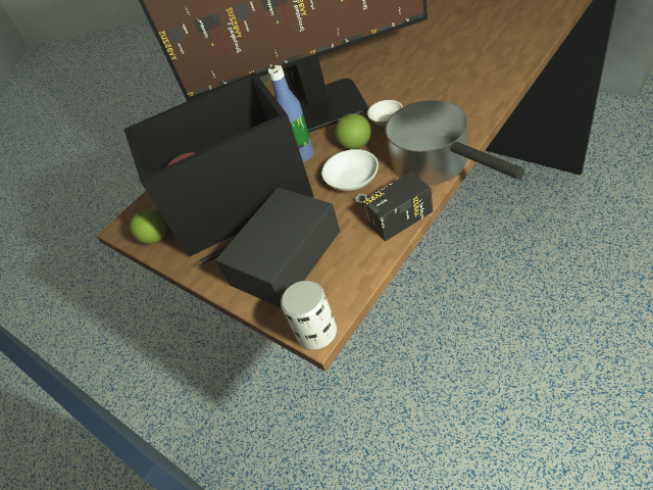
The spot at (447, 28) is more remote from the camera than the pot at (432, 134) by 0.29 m.
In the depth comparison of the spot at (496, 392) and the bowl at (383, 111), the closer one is the bowl at (383, 111).
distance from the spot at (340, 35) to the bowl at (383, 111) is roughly 0.21 m
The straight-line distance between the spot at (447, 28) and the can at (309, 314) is 1.05 m.
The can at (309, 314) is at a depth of 0.84 m.
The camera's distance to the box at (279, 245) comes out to 0.99 m.
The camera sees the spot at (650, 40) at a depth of 2.24 m.
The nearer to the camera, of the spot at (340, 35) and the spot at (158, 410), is the spot at (340, 35).
